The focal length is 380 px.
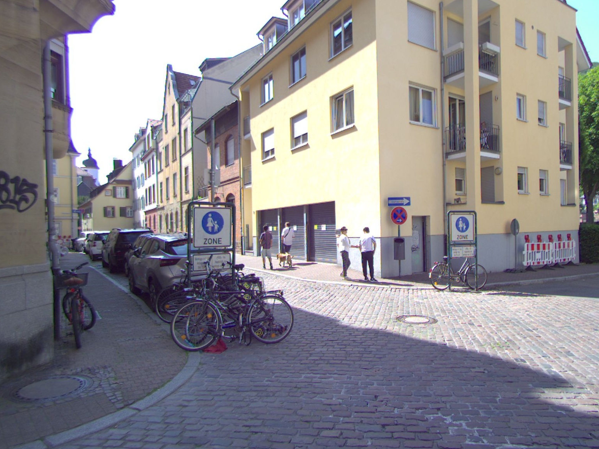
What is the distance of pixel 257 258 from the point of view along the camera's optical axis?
1870 cm

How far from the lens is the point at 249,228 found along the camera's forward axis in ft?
75.0

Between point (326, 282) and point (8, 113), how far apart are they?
8651 mm

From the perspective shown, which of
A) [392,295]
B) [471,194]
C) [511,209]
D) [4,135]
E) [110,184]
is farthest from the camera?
[110,184]

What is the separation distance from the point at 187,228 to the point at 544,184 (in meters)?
15.1

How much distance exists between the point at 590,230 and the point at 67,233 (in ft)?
145

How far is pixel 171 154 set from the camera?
38767 mm

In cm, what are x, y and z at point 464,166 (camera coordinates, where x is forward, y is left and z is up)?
(1315, -587, 196)

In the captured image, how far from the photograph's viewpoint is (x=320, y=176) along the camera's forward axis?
1532cm

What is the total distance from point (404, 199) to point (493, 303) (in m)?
5.34

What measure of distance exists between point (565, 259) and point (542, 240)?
2.43 m

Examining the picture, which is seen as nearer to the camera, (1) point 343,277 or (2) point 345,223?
(1) point 343,277

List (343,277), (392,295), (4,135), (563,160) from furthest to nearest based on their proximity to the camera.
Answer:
(563,160) → (343,277) → (392,295) → (4,135)

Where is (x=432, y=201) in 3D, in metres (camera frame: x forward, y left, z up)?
(13.78, -4.93, 0.83)

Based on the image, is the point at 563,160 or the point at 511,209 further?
the point at 563,160

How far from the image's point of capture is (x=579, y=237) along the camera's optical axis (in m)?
16.8

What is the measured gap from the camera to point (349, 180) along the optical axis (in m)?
13.7

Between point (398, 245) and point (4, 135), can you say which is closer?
point (4, 135)

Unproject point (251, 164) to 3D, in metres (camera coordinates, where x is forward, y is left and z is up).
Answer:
(21.29, 2.58, 3.16)

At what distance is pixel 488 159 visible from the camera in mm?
14223

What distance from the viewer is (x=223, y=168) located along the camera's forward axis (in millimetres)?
25319

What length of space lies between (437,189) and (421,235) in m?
1.76

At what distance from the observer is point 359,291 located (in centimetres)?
958
